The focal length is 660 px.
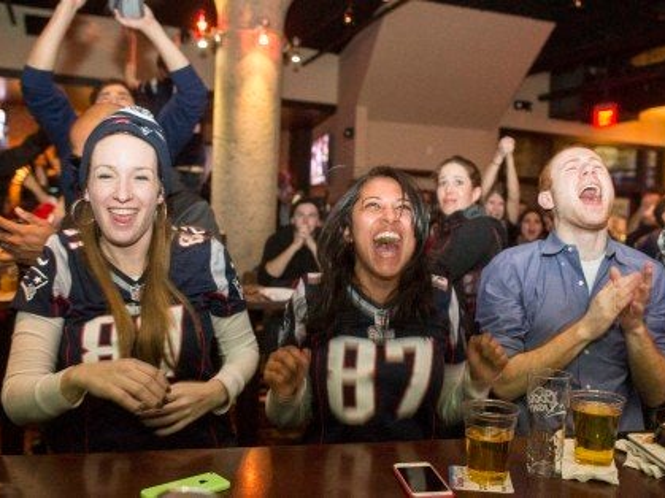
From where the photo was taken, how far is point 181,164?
15.7 ft

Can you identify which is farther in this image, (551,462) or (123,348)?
(123,348)

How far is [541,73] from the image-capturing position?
1162cm

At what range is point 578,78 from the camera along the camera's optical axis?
35.8 feet

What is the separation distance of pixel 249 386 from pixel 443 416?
5.21 feet

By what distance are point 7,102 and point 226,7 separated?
771 cm

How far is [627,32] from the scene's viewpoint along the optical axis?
8.68 metres

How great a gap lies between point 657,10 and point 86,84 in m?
7.43

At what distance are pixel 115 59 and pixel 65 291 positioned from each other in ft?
28.5

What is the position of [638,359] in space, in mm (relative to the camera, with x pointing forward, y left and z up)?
(1876, -898, -324)

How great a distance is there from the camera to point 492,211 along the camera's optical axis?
5419 millimetres

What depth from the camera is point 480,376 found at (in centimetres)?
163

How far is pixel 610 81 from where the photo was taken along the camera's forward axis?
385 inches

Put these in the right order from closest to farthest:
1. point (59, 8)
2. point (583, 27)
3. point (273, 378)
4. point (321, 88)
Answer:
point (273, 378) → point (59, 8) → point (583, 27) → point (321, 88)

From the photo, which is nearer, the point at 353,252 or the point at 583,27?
the point at 353,252

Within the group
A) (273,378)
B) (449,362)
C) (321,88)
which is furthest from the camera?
(321,88)

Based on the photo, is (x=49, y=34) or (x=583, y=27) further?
(x=583, y=27)

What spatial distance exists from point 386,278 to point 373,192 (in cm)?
27

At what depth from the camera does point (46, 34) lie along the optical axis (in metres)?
2.69

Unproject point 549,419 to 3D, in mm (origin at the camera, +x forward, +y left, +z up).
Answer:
(1356, -456, -358)

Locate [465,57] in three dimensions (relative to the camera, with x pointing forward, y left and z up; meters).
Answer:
(9.44, -1.93, 2.77)

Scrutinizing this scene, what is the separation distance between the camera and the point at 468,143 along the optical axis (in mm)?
11063

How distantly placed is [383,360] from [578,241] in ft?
2.60
